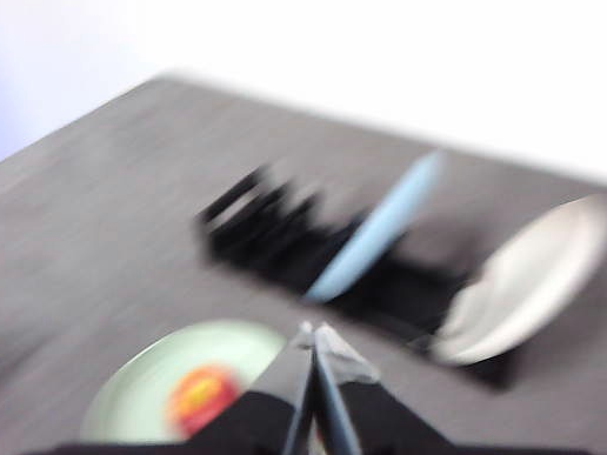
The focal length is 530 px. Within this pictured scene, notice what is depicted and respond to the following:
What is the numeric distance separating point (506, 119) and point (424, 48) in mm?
166

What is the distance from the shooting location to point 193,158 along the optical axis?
0.888 m

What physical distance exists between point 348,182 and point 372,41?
23.8 centimetres

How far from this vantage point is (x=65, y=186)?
2.779 feet

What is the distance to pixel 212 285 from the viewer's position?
2.189ft

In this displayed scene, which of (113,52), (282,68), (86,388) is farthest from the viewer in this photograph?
(113,52)

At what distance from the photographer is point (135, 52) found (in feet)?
3.735

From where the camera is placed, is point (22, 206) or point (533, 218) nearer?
point (533, 218)

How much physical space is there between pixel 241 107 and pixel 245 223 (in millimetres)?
397

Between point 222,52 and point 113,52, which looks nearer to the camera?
point 222,52

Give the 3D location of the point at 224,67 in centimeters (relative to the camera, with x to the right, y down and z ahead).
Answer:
(-15.5, -31.2, 104.8)

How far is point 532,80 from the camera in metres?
0.757

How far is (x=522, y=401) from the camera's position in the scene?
1.701 ft

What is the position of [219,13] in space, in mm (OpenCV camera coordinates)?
(-153, -390, 982)

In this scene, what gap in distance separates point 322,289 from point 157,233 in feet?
1.022

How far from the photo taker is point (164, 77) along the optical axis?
1.138 meters

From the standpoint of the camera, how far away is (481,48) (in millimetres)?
770
